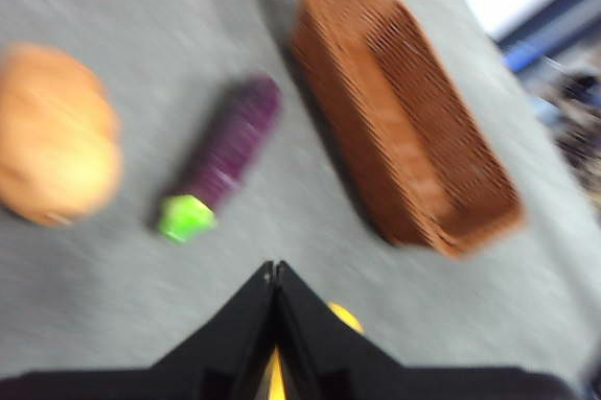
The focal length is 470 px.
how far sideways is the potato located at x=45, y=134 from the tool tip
left by 0.11 meters

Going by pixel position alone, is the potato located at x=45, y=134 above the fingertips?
yes

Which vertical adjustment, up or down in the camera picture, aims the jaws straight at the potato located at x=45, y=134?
up

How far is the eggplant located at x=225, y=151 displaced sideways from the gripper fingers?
left by 0.03 meters

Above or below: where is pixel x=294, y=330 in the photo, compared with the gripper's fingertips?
below

